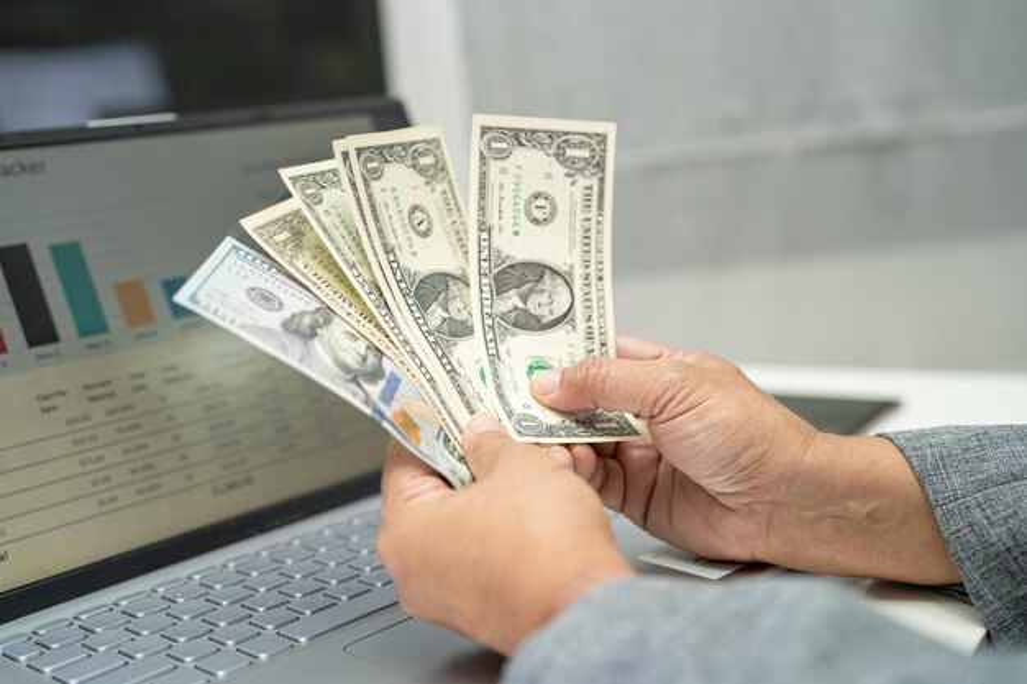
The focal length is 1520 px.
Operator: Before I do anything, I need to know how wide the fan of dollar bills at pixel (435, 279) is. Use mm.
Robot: It's about 204 millimetres across.
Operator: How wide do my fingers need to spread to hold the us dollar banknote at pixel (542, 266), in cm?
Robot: Something like 6.6 centimetres.
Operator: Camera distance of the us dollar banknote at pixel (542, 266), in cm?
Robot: Around 74.7 centimetres.
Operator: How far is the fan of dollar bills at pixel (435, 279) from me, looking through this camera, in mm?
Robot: Somewhere near 727 millimetres.
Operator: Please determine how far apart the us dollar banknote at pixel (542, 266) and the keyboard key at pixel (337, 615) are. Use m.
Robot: Somewhere around 0.197 metres.
